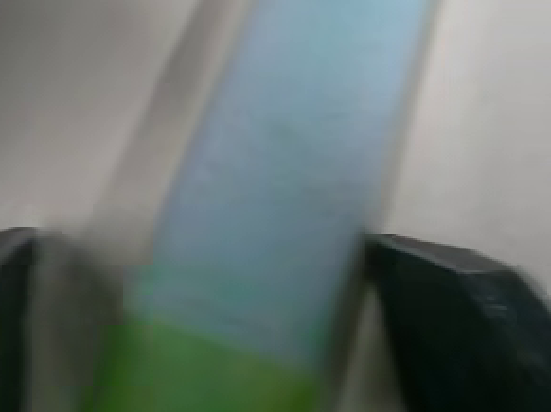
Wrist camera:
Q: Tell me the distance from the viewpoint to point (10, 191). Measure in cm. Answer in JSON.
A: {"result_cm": 11.7}
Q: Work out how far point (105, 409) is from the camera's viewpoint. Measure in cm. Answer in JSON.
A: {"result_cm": 8.6}
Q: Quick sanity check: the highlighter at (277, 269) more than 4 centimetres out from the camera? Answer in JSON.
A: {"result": true}
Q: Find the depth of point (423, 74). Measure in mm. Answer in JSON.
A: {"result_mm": 130}
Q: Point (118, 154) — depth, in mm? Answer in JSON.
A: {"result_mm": 122}
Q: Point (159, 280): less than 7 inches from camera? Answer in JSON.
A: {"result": true}
